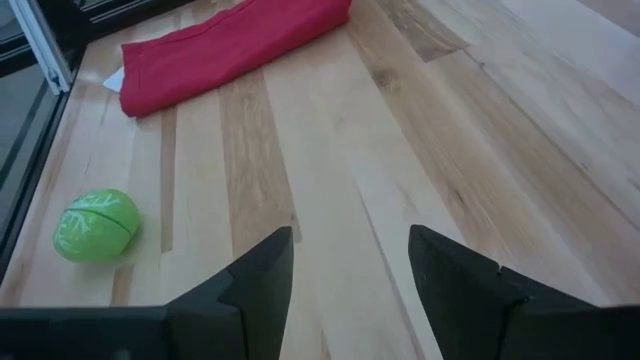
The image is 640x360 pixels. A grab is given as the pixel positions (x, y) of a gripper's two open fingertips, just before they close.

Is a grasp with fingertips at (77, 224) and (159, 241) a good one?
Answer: Yes

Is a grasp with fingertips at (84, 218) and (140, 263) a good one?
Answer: Yes

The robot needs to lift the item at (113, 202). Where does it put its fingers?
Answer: [[57, 261], [165, 219]]

